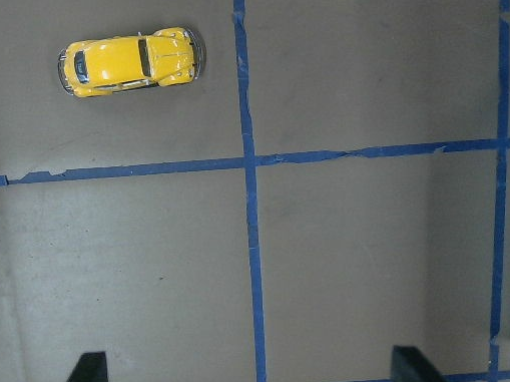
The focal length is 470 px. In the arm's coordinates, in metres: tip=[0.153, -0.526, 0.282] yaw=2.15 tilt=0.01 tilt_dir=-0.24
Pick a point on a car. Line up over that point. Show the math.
Car: pixel (167, 56)
Going straight down, the gripper lands at: (229, 218)
Error right in the picture ≈ -0.050 m
Error up in the picture ≈ 0.147 m
Picture right, in the arm's axes = (cos(yaw), sin(yaw)) = (cos(2.15), sin(2.15)) = (-0.547, 0.837)
Picture up, in the arm's axes = (-sin(yaw), cos(yaw)) = (-0.837, -0.547)
Move = error right · picture right + error up · picture up = -0.050 · (-0.547, 0.837) + 0.147 · (-0.837, -0.547) = (-0.096, -0.122) m
Target = tip + move = (0.153, -0.526) + (-0.096, -0.122) = (0.057, -0.648) m
Distance to move = √((-0.096)² + (-0.122)²) = 0.155 m
Lined up before moving (within 0.02 m)? 0.155 ≥ 0.02, so no
